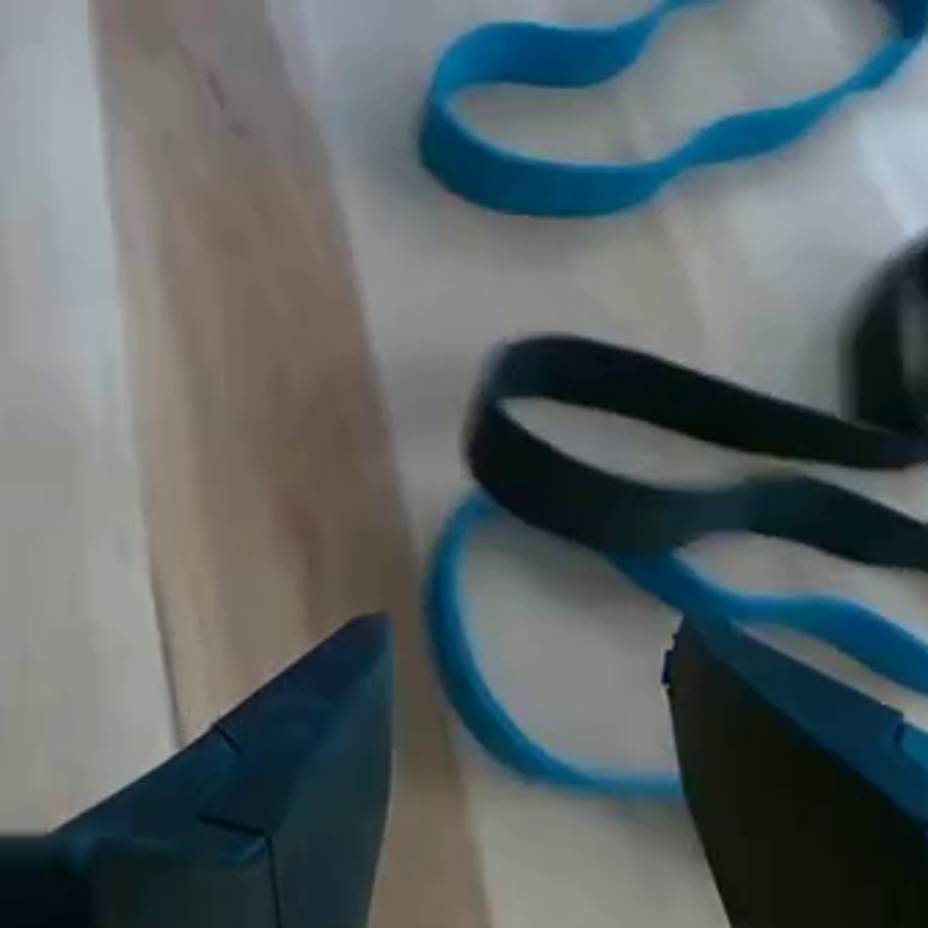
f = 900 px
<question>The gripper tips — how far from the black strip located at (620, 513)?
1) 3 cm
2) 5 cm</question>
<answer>2</answer>
